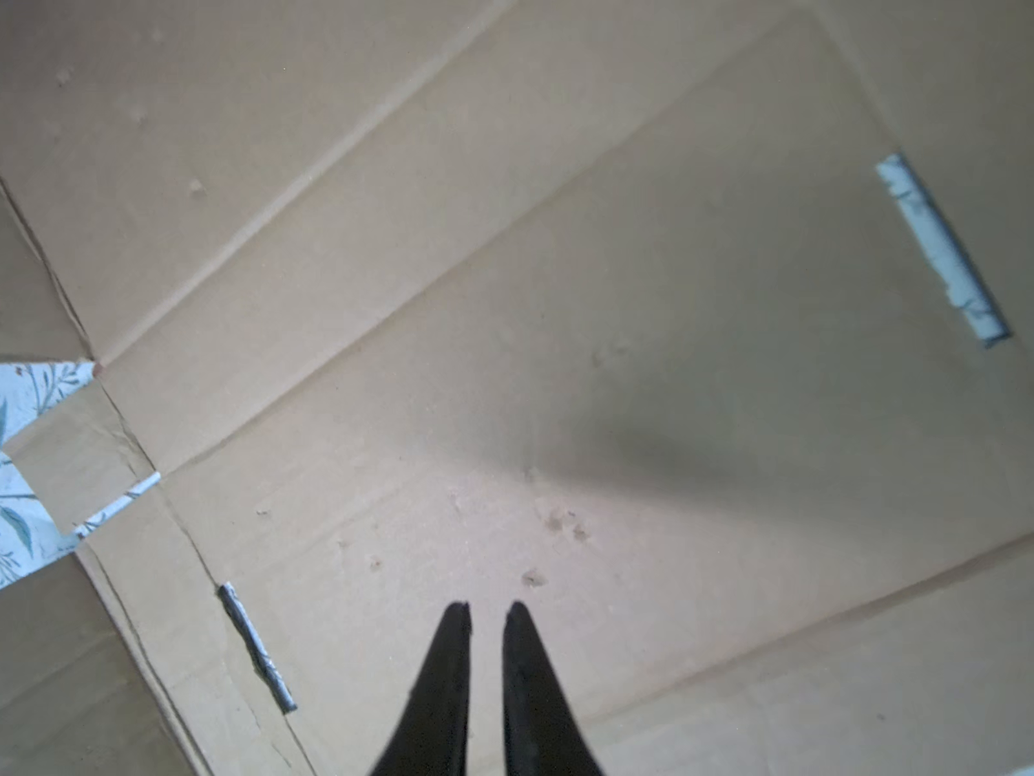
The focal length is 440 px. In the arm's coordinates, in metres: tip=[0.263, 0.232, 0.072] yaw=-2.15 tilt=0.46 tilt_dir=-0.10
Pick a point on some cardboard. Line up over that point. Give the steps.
Cardboard: pixel (537, 332)
Spot straight below the gripper: (520, 516)
Error right in the picture ≈ 0.006 m
Error up in the picture ≈ 0.061 m
Picture right, in the arm's axes = (cos(yaw), sin(yaw)) = (cos(-2.15), sin(-2.15)) = (-0.547, -0.837)
Picture up, in the arm's axes = (-sin(yaw), cos(yaw)) = (0.837, -0.547)
Move = error right · picture right + error up · picture up = 0.006 · (-0.547, -0.837) + 0.061 · (0.837, -0.547) = (0.048, -0.038) m
New position = tip + move = (0.263, 0.232) + (0.048, -0.038) = (0.311, 0.194) m
Length of the move = √(0.048² + (-0.038)²) = 0.061 m
Lined up before the move (within 0.02 m)? 0.061 ≥ 0.02, so no
